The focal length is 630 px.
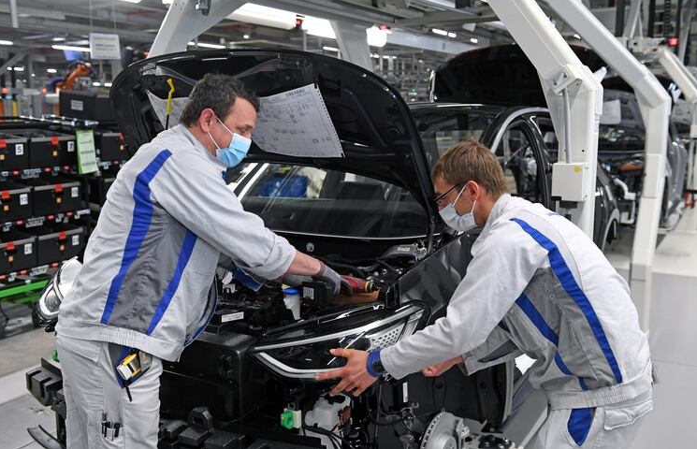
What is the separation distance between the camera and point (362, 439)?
7.50 feet

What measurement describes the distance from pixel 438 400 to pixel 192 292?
121cm

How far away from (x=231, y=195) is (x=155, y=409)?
74 centimetres

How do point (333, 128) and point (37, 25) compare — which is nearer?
point (333, 128)

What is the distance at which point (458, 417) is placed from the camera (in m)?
2.76

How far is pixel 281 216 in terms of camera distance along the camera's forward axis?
11.2 ft

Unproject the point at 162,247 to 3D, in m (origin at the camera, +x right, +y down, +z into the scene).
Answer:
(-0.58, 0.07, 1.95)

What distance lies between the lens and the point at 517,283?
69.1 inches

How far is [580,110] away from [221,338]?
6.84ft

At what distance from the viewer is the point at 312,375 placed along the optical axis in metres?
2.06

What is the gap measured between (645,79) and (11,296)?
5283 mm

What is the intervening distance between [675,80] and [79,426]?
684 cm

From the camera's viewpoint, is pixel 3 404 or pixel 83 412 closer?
pixel 83 412

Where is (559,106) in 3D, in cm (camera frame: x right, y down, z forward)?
(107, -60, 319)

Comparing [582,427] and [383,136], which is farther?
[383,136]

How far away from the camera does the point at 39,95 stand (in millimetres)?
8549

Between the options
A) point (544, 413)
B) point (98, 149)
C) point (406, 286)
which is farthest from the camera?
point (98, 149)

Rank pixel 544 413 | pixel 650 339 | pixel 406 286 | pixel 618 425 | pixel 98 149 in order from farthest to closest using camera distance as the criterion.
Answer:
pixel 98 149, pixel 650 339, pixel 544 413, pixel 406 286, pixel 618 425

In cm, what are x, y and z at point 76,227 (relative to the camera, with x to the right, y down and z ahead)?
(-254, 3, 587)

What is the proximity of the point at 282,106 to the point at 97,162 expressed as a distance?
408 cm

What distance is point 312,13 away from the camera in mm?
4362

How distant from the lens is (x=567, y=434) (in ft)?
6.27

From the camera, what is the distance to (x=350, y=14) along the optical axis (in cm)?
440
